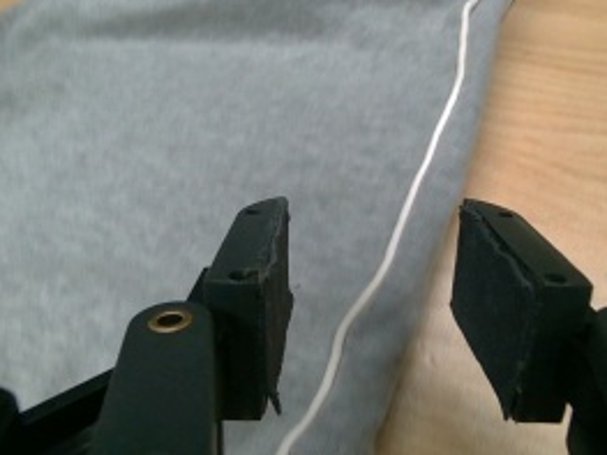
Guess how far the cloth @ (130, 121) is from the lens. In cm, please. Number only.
18.7
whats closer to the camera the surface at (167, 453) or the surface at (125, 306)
surface at (167, 453)
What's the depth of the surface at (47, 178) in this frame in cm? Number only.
17.5
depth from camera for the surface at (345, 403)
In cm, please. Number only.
12.9
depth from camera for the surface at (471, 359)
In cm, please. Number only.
13.1
